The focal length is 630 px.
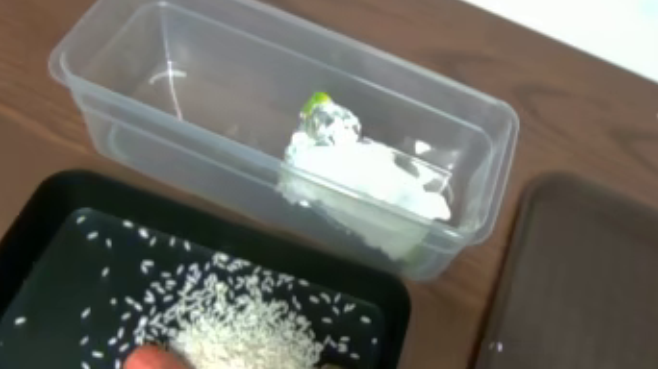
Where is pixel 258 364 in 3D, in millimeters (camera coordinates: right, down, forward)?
(-47, 123, 434)

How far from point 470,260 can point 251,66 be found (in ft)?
0.805

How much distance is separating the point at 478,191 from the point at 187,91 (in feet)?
0.876

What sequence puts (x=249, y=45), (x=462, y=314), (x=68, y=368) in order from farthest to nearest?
1. (x=249, y=45)
2. (x=462, y=314)
3. (x=68, y=368)

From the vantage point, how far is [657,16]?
0.608 meters

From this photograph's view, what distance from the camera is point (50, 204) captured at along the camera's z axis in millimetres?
472

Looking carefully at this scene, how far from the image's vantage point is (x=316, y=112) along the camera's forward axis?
0.511 metres

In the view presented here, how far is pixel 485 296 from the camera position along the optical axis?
19.30 inches

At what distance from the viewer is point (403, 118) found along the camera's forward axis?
52.2cm

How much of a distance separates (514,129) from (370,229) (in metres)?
0.133

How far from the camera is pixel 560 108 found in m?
0.614

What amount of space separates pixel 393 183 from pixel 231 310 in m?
0.156

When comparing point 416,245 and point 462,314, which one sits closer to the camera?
point 416,245

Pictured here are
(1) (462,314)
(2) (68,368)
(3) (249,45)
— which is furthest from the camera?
(3) (249,45)

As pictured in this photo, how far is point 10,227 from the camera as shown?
17.60 inches

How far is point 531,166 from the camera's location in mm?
570

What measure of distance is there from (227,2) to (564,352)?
0.382m

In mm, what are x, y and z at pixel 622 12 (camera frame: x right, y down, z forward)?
(303, -178, 619)

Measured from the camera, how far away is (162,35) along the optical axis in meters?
0.551

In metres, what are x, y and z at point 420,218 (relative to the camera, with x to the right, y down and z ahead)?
(0.061, 0.022, 0.410)

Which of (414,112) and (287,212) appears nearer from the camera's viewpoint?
(287,212)

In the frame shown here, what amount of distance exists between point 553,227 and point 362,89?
20.6 cm

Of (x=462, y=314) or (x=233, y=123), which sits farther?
(x=233, y=123)
